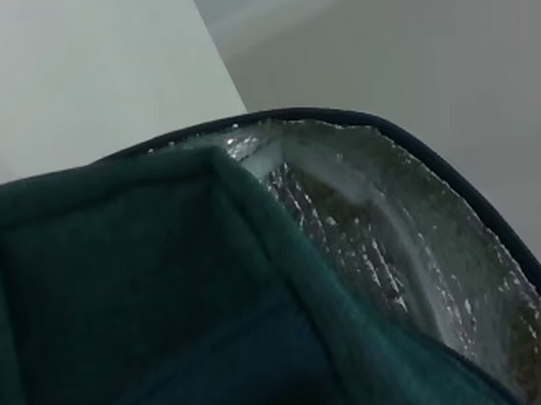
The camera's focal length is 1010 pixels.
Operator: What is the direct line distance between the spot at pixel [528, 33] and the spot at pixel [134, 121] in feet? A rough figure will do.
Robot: around 3 ft
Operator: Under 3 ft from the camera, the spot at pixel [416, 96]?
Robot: no
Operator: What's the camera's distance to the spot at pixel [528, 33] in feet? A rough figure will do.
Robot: around 5 ft
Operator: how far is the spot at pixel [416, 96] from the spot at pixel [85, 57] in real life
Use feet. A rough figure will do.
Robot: around 3 ft
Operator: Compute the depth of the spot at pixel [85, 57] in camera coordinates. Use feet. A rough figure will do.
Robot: around 2 ft
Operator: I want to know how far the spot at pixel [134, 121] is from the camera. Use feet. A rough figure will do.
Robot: around 2 ft
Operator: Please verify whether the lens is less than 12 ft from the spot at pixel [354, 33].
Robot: yes
